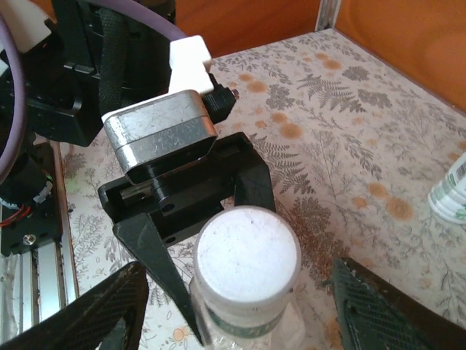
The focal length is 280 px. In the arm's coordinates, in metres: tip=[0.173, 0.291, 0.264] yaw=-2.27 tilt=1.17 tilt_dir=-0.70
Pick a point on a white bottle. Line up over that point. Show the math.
White bottle: at (246, 251)
Where the gripper would land: (240, 272)
Error right in the image ≈ 0.003 m
Error up in the image ≈ 0.008 m
Image right, in the arm's axes = (cos(yaw), sin(yaw)) = (cos(-2.27), sin(-2.27)) = (-0.644, -0.765)
Image up, in the arm's axes = (-sin(yaw), cos(yaw)) = (0.765, -0.644)
Move = error right × image right + error up × image up = 0.003 × (-0.644, -0.765) + 0.008 × (0.765, -0.644) = (0.004, -0.007) m
Target = tip + move = (0.173, 0.291) + (0.004, -0.007) = (0.177, 0.284) m
Length of the move = √(0.004² + (-0.007)²) = 0.008 m
Lined up before moving (within 0.02 m)? 0.008 < 0.02, so yes
